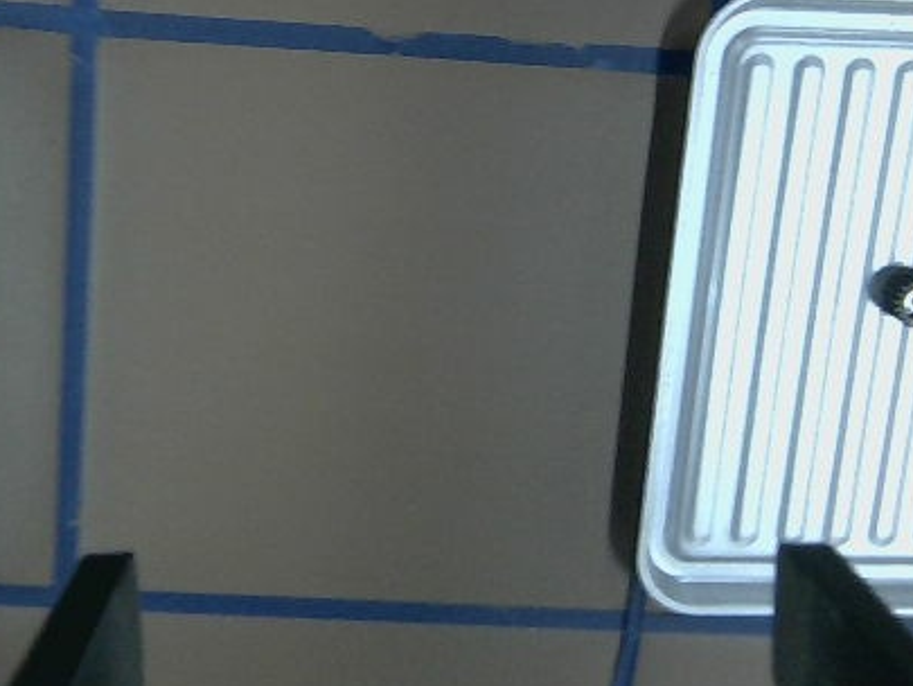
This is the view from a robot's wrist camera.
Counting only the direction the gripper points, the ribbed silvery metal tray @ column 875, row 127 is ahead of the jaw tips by 26 centimetres.
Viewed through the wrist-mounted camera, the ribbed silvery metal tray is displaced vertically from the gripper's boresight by 6 centimetres up.
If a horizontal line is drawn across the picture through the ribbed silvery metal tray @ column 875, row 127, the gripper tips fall below it.
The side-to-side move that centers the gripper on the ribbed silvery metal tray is 18 centimetres to the right.
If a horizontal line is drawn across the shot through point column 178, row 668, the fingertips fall above it.
